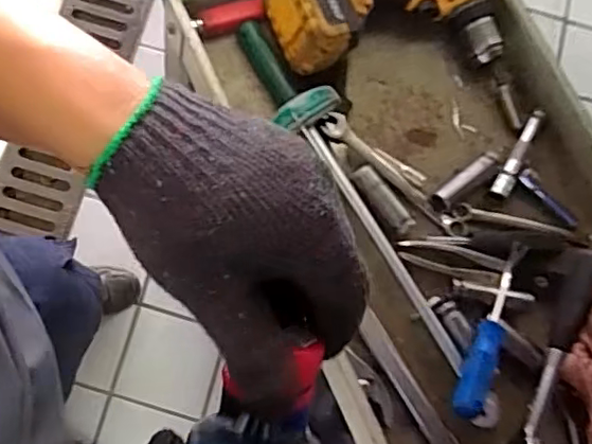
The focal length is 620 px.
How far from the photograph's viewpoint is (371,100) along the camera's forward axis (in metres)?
0.738

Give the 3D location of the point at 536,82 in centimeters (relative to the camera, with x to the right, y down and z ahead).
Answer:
(26.4, -15.6, 76.5)

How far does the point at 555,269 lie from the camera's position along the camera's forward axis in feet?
2.356

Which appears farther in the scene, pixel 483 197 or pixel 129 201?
pixel 483 197

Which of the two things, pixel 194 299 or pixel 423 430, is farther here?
pixel 423 430

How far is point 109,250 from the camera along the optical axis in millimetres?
1342

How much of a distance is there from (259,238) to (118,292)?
1.166m

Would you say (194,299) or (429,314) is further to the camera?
(429,314)

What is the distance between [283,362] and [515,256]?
1.642ft

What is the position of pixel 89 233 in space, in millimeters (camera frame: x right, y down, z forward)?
(-466, 26, 1350)

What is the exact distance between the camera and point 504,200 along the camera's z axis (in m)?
0.730

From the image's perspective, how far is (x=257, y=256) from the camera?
0.256 metres

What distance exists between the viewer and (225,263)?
25.3 cm

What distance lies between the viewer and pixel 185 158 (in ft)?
0.825

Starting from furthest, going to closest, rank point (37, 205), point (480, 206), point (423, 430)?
point (37, 205), point (480, 206), point (423, 430)

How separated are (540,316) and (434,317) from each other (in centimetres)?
11.2

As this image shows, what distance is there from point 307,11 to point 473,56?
0.217 metres

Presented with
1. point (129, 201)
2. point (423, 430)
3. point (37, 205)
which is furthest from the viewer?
point (37, 205)

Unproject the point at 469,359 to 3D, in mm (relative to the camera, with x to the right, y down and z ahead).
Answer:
(164, 135, 633)

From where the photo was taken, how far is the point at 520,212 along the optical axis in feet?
2.405

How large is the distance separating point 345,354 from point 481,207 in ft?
0.749

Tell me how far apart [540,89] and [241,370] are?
62.2 cm

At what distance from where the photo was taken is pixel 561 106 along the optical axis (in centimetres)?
75.3
